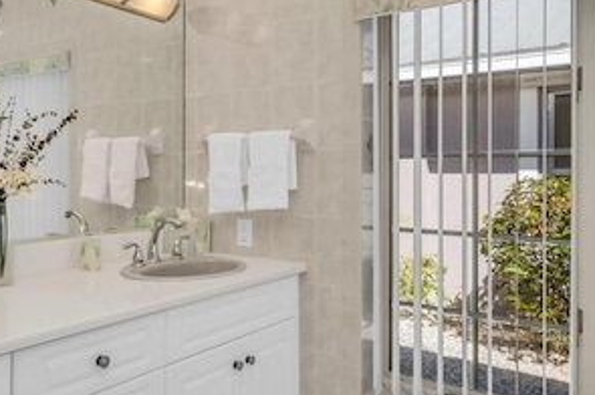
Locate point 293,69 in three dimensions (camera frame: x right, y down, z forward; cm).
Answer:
(-2, -50, 228)

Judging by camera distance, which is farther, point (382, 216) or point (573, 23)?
point (382, 216)

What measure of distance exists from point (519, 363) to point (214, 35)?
5.56 feet

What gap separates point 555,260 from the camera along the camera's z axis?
189 centimetres

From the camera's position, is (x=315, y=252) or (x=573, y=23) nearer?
(x=573, y=23)

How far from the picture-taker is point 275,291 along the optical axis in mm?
2165

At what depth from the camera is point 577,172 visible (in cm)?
184

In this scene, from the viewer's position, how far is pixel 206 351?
6.00 ft

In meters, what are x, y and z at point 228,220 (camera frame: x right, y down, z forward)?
(-0.30, 0.10, 2.51)

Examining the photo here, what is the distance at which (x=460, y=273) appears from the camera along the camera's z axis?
6.64 feet

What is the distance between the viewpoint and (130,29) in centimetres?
237

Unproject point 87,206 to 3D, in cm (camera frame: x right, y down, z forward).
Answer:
(-83, 4, 223)

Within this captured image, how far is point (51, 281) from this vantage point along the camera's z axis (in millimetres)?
1882

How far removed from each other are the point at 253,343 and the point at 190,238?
0.60 metres

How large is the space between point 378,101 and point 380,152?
0.18m

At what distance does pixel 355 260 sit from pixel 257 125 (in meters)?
0.67

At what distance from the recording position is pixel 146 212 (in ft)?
8.11

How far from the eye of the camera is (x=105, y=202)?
2.29 metres

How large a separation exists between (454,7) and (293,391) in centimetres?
150

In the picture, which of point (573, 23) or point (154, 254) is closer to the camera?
point (573, 23)

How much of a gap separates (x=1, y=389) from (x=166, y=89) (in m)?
1.58
